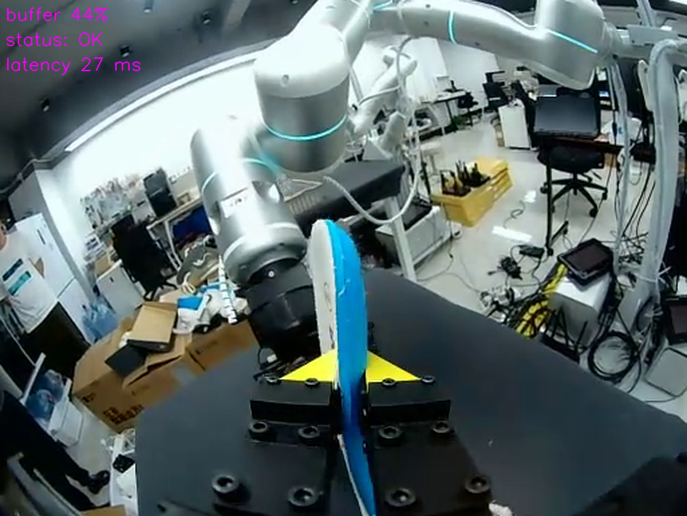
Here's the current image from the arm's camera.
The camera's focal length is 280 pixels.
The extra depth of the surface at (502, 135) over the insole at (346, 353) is 3.40 meters.
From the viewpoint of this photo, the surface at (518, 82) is 2.54 meters away.
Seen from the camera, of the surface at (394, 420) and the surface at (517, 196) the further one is the surface at (517, 196).
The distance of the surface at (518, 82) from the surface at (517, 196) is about 1.76 meters.
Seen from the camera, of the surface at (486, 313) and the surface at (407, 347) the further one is the surface at (486, 313).
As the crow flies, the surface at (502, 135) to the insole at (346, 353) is 4.57 meters.
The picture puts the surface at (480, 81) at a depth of 5.20 meters.
